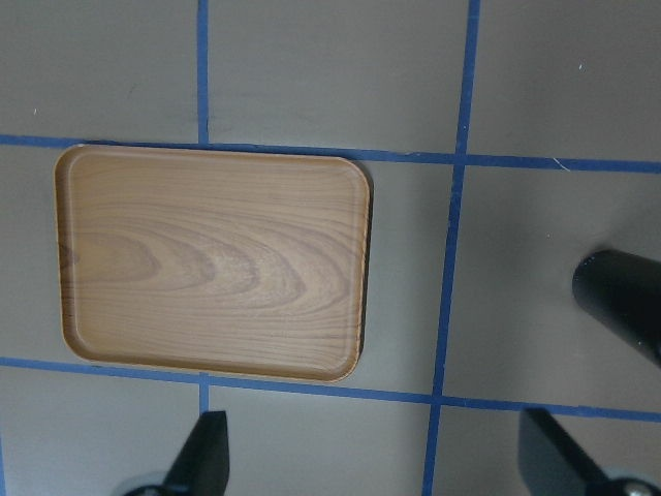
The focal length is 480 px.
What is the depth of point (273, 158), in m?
0.461
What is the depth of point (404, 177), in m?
0.455
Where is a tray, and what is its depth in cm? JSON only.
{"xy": [208, 260], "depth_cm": 48.6}
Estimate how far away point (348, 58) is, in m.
0.440
